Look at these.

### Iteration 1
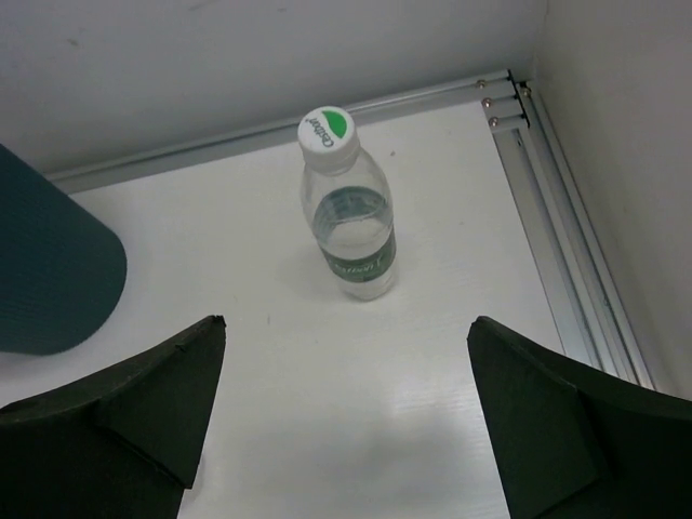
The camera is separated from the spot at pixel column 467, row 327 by 40.0 centimetres.
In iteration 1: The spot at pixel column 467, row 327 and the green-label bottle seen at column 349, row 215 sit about 19.0 centimetres from each other.
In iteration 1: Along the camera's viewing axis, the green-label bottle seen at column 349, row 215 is 27.4 centimetres out.

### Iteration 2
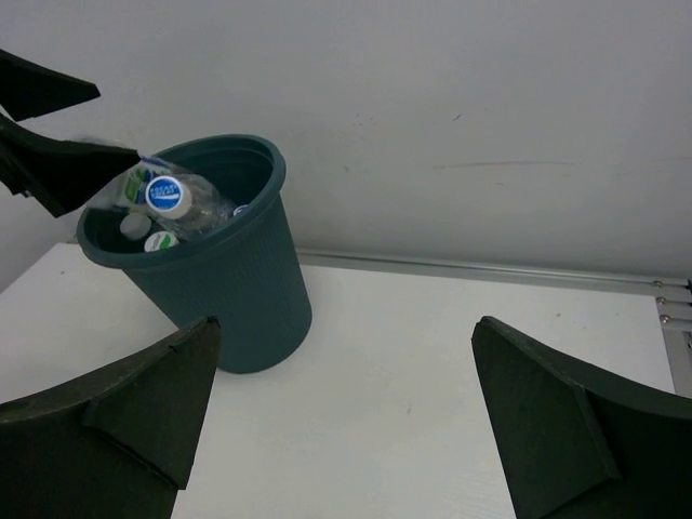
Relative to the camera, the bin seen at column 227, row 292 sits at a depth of 45.2 centimetres.
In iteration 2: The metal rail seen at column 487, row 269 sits 63.5 centimetres from the camera.
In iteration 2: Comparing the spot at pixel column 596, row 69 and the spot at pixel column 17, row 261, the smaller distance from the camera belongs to the spot at pixel column 596, row 69.
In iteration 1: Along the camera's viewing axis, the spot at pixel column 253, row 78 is 50.9 centimetres out.
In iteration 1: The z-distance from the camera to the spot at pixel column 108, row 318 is 46.5 centimetres.
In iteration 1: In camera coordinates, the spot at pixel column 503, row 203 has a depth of 43.9 centimetres.
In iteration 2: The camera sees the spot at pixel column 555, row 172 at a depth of 53.9 centimetres.
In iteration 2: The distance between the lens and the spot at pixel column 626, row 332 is 50.4 centimetres.
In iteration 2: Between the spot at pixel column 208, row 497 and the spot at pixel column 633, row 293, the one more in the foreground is the spot at pixel column 208, row 497.
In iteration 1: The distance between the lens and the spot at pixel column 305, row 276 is 44.6 centimetres.
